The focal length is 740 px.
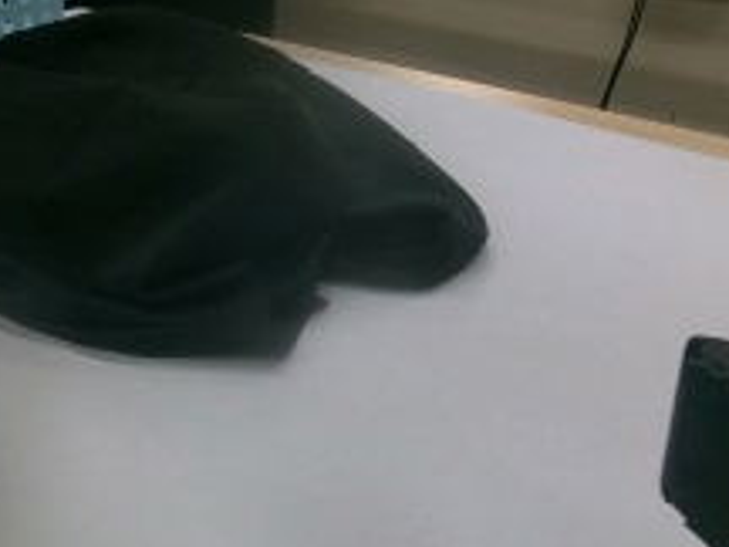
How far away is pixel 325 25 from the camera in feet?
5.86

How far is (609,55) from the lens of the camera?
1.49 meters

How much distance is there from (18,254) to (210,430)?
0.349 feet

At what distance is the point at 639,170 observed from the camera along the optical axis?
0.40 meters

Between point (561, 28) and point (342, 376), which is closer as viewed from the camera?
point (342, 376)

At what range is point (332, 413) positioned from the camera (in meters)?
0.22

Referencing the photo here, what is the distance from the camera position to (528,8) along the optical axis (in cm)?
153.5

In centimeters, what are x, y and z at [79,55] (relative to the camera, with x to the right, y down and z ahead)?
(-12.4, -9.5, 30.9)

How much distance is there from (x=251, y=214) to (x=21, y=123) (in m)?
0.10

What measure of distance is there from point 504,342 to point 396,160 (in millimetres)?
90

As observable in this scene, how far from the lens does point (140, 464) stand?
0.19m

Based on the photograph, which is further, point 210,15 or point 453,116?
point 210,15

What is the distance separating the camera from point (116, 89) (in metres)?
0.27

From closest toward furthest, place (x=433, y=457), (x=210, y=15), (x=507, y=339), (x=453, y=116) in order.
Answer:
(x=433, y=457), (x=507, y=339), (x=453, y=116), (x=210, y=15)

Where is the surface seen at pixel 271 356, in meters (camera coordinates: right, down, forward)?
(-0.031, 0.027, 0.239)

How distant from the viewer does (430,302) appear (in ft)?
0.90

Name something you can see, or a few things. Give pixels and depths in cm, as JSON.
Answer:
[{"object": "cloth", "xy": [167, 163], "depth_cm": 25.4}]

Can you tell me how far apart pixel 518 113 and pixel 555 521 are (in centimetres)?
31.7
